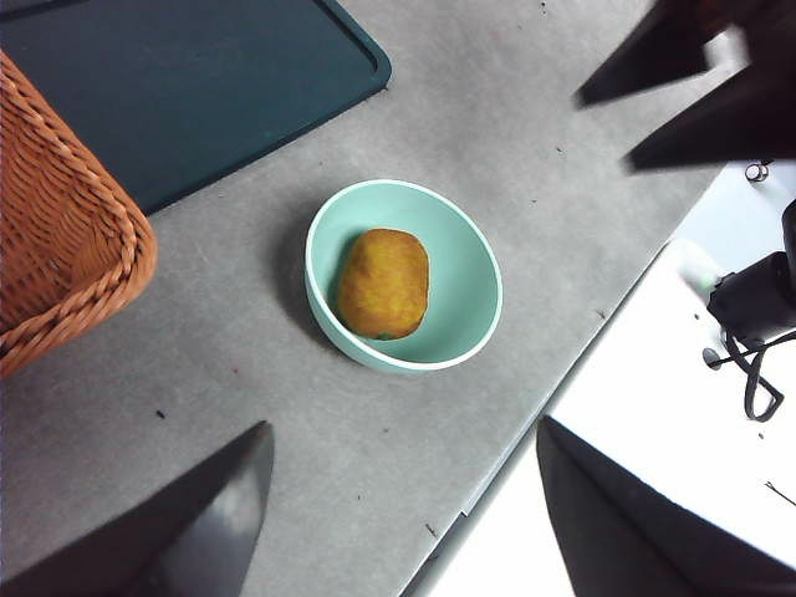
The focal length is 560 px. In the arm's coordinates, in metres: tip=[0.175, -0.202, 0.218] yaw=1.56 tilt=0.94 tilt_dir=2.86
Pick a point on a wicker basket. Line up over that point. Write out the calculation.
Wicker basket: at (78, 248)
Going straight down, the gripper lands at: (275, 549)
Offset right in the image ~ -0.115 m
Offset up in the image ~ 0.128 m
Image right, in the arm's axes = (cos(yaw), sin(yaw)) = (cos(1.56), sin(1.56)) = (0.011, 1.000)
Image up, in the arm's axes = (-sin(yaw), cos(yaw)) = (-1.000, 0.011)
Move = offset right * image right + offset up * image up = -0.115 * (0.011, 1.000) + 0.128 * (-1.000, 0.011) = (-0.129, -0.114) m
Goal = tip + move = (0.175, -0.202) + (-0.129, -0.114) = (0.046, -0.316) m
Distance to move = sqrt((-0.129)**2 + (-0.114)**2) = 0.172 m
Lined up to begin with (within 0.02 m)? 0.172 >= 0.02, so no
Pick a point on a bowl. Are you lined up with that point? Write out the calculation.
Bowl: at (465, 289)
Going straight down, the gripper lands at: (275, 549)
Offset right in the image ~ 0.098 m
Offset up in the image ~ 0.152 m
Image right, in the arm's axes = (cos(yaw), sin(yaw)) = (cos(1.56), sin(1.56)) = (0.011, 1.000)
Image up, in the arm's axes = (-sin(yaw), cos(yaw)) = (-1.000, 0.011)
Move = offset right * image right + offset up * image up = 0.098 * (0.011, 1.000) + 0.152 * (-1.000, 0.011) = (-0.151, 0.100) m
Goal = tip + move = (0.175, -0.202) + (-0.151, 0.100) = (0.024, -0.102) m
Distance to move = sqrt((-0.151)**2 + 0.100**2) = 0.181 m
Lined up (within 0.02 m)? 0.181 >= 0.02, so no
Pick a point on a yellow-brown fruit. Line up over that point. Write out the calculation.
Yellow-brown fruit: at (382, 292)
Going straight down, the gripper lands at: (275, 549)
Offset right in the image ~ 0.038 m
Offset up in the image ~ 0.128 m
Image right, in the arm's axes = (cos(yaw), sin(yaw)) = (cos(1.56), sin(1.56)) = (0.011, 1.000)
Image up, in the arm's axes = (-sin(yaw), cos(yaw)) = (-1.000, 0.011)
Move = offset right * image right + offset up * image up = 0.038 * (0.011, 1.000) + 0.128 * (-1.000, 0.011) = (-0.128, 0.039) m
Goal = tip + move = (0.175, -0.202) + (-0.128, 0.039) = (0.047, -0.163) m
Distance to move = sqrt((-0.128)**2 + 0.039**2) = 0.134 m
Lined up to begin with (within 0.02 m)? 0.134 >= 0.02, so no
